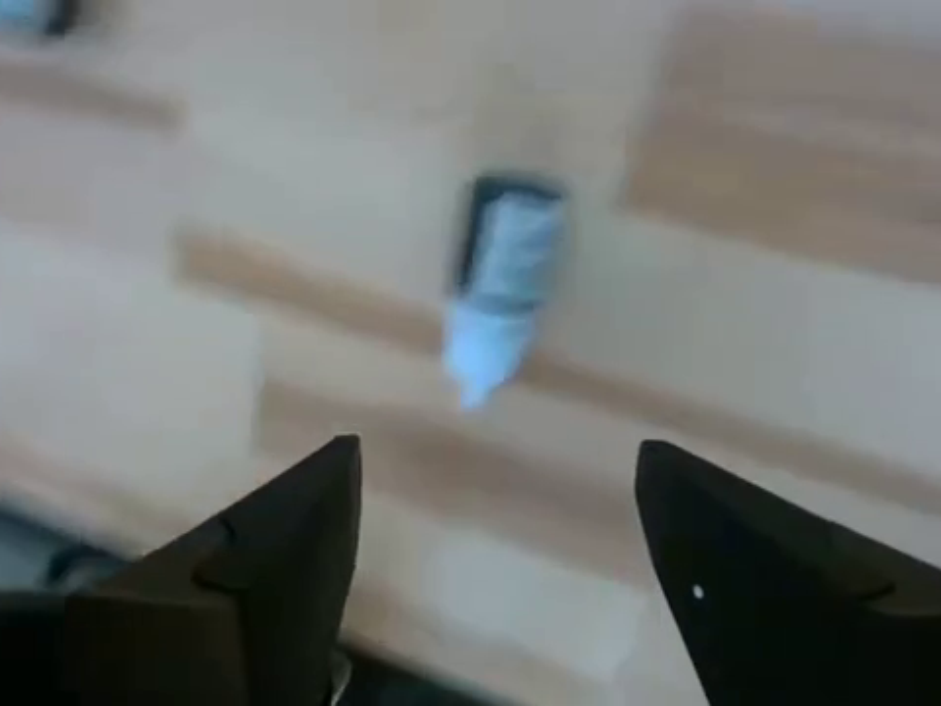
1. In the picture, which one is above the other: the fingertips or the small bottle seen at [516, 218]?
the small bottle seen at [516, 218]
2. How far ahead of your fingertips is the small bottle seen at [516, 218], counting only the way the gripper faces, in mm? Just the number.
28
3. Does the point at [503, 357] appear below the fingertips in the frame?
no
